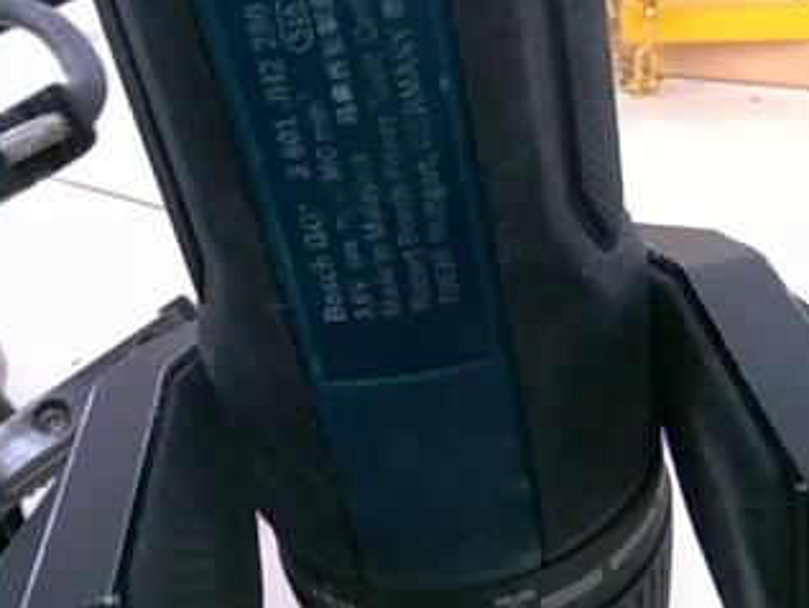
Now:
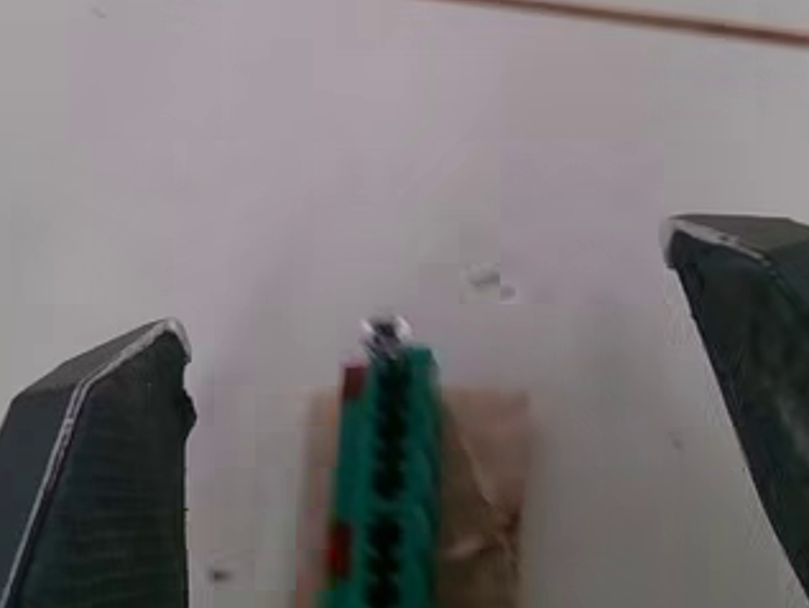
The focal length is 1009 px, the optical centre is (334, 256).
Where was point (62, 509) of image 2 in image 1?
on the gripper
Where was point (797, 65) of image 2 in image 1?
out of view
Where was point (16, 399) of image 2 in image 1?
on the gripper
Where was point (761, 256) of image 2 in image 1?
on the gripper
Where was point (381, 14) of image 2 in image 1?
out of view
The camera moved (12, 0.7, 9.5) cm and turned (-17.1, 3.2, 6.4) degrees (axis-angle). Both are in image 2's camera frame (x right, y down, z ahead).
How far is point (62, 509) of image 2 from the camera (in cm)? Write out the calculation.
Same point in image 1: it moves with the camera, so can't triangulate
Depth: about 7.0 cm
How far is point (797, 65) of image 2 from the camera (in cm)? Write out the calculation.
Same point in image 1: out of view, so can't triangulate
Depth: about 15.5 cm
